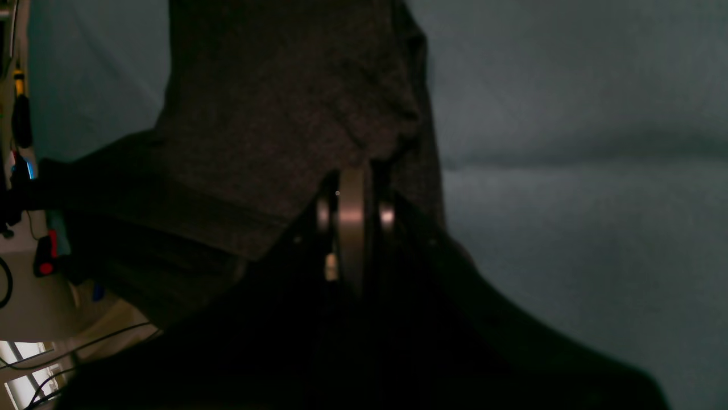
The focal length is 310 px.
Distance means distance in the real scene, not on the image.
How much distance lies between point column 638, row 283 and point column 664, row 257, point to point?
1.2 centimeters.
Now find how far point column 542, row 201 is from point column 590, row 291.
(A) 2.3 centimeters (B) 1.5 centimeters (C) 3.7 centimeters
C
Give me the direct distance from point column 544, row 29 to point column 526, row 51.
0.8 centimeters.
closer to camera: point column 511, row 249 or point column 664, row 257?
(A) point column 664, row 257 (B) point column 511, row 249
A
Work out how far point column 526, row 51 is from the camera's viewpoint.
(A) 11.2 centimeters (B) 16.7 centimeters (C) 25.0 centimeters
A
